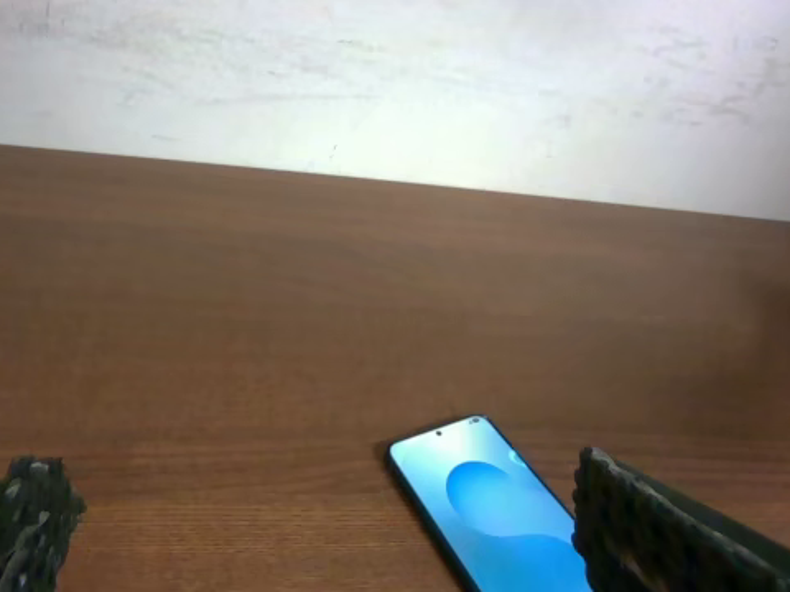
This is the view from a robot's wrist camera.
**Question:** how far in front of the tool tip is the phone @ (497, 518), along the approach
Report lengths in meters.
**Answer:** 0.128 meters

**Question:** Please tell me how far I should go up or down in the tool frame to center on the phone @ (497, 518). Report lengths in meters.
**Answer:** down 0.154 meters

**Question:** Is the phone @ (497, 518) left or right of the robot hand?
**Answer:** right

